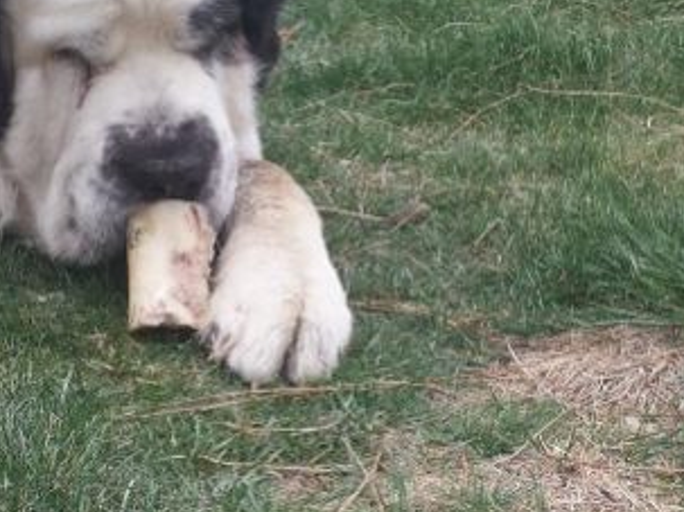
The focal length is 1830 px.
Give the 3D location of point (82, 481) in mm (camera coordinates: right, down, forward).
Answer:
(-390, 339, 2749)

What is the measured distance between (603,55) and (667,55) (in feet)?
0.69

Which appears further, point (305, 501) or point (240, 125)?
point (240, 125)

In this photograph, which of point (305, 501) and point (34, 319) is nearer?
point (305, 501)

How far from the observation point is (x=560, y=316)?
354 cm

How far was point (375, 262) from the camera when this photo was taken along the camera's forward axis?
3842 millimetres

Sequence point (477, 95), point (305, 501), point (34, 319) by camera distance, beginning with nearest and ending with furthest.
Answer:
point (305, 501)
point (34, 319)
point (477, 95)

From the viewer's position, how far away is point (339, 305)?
3.37 meters

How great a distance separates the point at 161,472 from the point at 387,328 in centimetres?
76

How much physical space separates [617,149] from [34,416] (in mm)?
2085

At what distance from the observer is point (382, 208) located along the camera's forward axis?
13.8 feet

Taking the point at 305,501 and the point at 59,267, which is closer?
the point at 305,501

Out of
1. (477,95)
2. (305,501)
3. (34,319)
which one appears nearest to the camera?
(305,501)

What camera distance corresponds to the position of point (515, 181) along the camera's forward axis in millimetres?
4376

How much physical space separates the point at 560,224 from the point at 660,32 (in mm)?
1917

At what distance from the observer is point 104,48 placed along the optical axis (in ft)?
11.6

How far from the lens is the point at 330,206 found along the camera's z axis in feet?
13.8

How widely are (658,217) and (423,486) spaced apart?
1030 millimetres

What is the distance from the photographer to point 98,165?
3554mm

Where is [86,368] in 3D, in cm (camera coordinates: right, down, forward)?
(-46, 20, 326)

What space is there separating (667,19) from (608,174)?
1.69m

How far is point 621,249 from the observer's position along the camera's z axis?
3616 millimetres

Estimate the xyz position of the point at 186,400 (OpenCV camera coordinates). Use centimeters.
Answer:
(-27, 25, 313)
